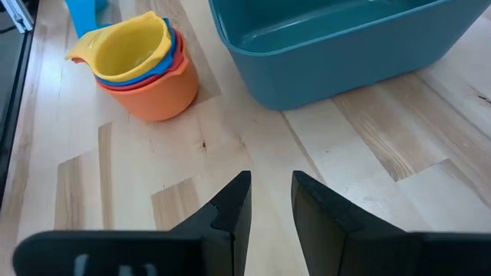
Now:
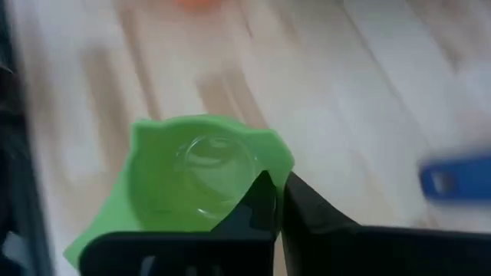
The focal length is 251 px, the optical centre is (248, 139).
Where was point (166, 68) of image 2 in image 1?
[127, 180]
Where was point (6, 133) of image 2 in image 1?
out of view
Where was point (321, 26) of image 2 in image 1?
[268, 142]
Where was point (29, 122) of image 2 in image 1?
out of view
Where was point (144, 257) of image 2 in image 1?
on the gripper
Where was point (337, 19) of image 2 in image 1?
[282, 135]
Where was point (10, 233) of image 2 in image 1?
out of view
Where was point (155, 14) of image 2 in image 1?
[128, 132]
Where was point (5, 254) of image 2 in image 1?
out of view
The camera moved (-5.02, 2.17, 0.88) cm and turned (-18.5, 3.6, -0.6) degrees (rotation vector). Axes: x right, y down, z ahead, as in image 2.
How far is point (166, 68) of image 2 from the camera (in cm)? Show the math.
Same point in image 1: (127, 180)
Lens distortion: small
Corrected for the turn = (127, 180) rotated by (18.5, -3.6, 0.6) degrees = (107, 97)
Parallax in x = 107 - 166 = -59 px
Pixels from centre = 107 - 248 = -141 px
Depth = (focal length × move right - pixels from centre × move ahead) / parallax = (251 × (-5.02) - (-141) × 0.88) / (-59) = (-1260.02 - (-124.08)) / (-59) = -1135.94 / (-59) = 19.3 cm
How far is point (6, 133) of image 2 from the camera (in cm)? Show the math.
Same point in image 1: out of view, so can't triangulate
Depth by eye ≈ 19.0 cm
